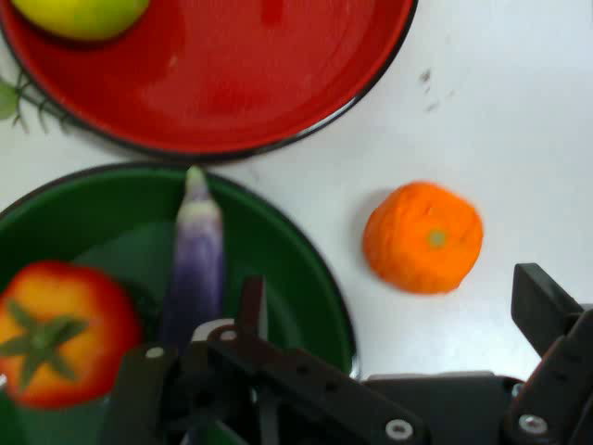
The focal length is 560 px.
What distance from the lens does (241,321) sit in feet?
0.479

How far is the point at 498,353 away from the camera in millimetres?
311

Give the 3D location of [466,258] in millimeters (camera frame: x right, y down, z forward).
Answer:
(83, 18, 277)

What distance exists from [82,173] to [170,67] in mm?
86

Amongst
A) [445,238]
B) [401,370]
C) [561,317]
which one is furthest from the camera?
[401,370]

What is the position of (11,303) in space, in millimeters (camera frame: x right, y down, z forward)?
(-127, 37, 252)

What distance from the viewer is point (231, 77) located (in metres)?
0.332

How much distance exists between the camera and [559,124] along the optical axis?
0.334m

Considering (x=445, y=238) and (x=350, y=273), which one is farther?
(x=350, y=273)

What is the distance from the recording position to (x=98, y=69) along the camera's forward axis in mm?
321

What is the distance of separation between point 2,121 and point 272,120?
6.11 inches

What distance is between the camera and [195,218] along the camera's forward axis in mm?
273

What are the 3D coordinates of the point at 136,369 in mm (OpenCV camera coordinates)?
(-35, 32, 123)

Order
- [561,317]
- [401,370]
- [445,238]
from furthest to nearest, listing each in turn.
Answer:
[401,370] → [445,238] → [561,317]

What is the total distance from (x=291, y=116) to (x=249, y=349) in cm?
21.5

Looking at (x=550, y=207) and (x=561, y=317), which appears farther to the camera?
(x=550, y=207)

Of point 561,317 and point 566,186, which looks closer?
point 561,317

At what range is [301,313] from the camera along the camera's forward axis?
0.299m

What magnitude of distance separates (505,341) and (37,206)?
26.0cm

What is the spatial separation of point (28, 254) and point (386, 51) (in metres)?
0.220

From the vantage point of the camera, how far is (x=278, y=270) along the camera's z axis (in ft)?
0.986

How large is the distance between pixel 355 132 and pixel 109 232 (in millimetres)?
152

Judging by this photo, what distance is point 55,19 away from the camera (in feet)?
0.932
